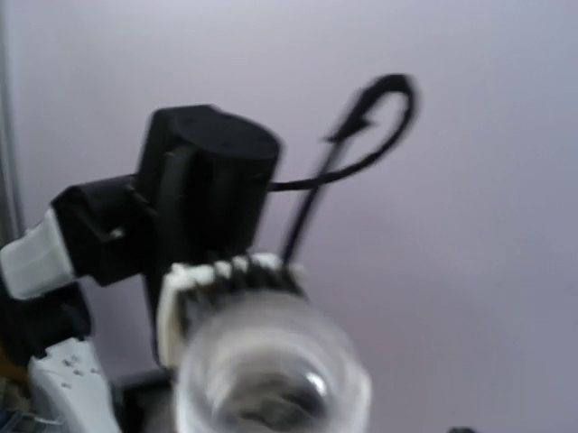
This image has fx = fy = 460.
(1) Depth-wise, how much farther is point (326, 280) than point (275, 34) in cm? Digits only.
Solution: 7.4
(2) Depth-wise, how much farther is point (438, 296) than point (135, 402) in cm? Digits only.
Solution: 39.2
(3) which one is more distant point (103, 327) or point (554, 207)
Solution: point (103, 327)
